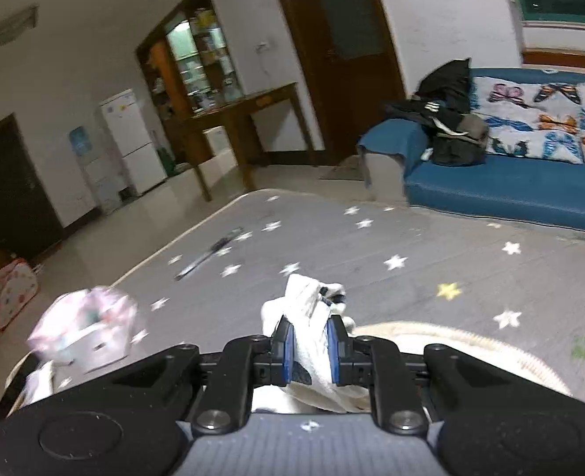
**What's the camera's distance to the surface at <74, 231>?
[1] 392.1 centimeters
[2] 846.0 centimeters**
1

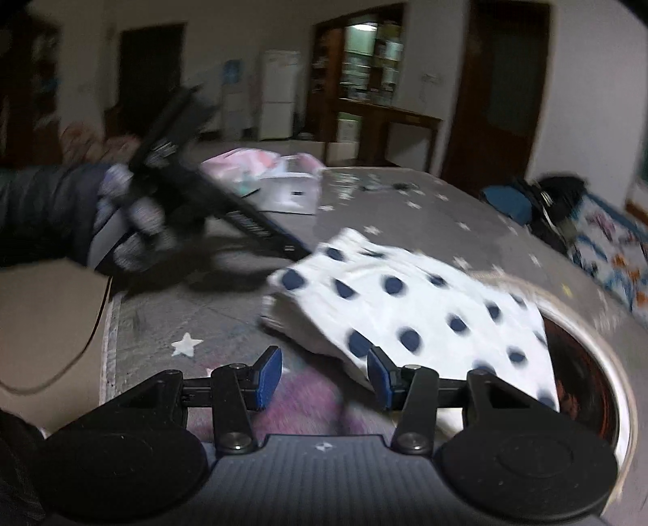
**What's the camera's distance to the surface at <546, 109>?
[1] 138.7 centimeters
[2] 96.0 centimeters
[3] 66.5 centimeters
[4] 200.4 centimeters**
1

